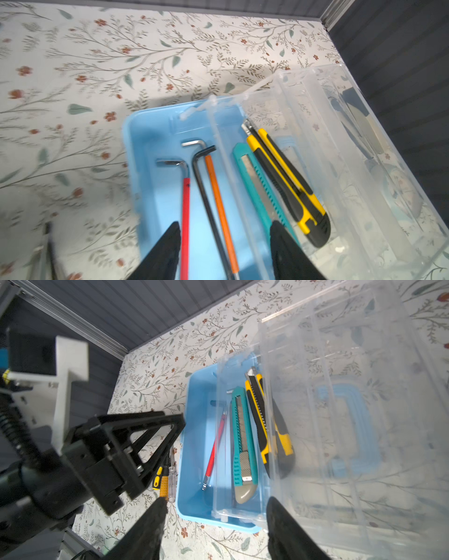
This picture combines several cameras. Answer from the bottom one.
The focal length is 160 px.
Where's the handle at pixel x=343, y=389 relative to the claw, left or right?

right

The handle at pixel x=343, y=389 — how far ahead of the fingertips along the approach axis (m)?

0.179 meters

